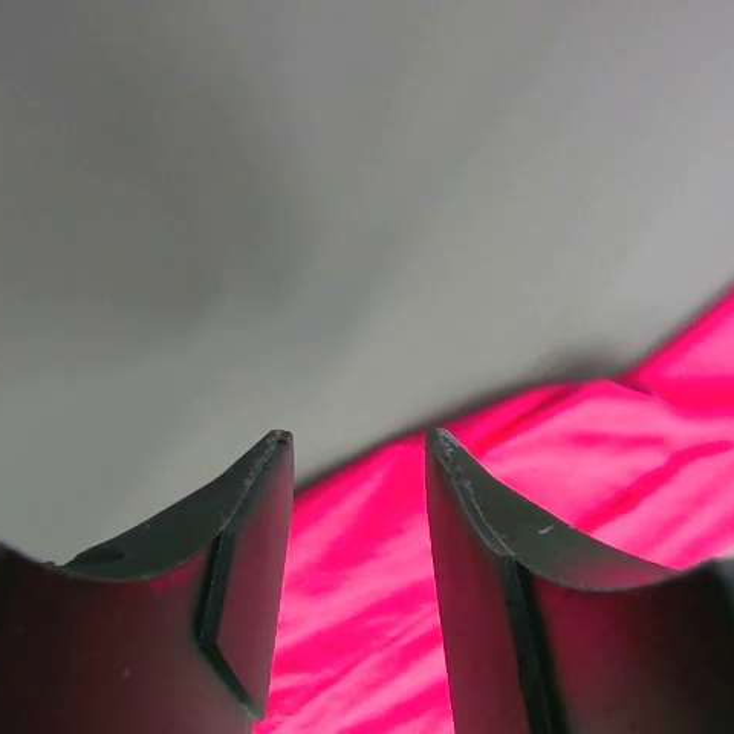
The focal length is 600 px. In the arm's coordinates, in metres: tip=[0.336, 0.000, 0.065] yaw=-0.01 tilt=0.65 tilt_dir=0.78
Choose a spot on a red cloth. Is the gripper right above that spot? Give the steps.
Red cloth: at (673, 459)
Spot straight below the gripper: (284, 372)
Error right in the image ≈ 0.193 m
Error up in the image ≈ -0.083 m
Image right, in the arm's axes = (cos(yaw), sin(yaw)) = (cos(-0.01), sin(-0.01)) = (1.000, -0.010)
Image up, in the arm's axes = (-sin(yaw), cos(yaw)) = (0.010, 1.000)
Move = error right × image right + error up × image up = 0.193 × (1.000, -0.010) + (-0.083) × (0.010, 1.000) = (0.192, -0.085) m
Goal = tip + move = (0.336, 0.000) + (0.192, -0.085) = (0.528, -0.085) m
Distance to move = √(0.192² + (-0.085)²) = 0.210 m
Lined up (within 0.02 m)? 0.210 ≥ 0.02, so no
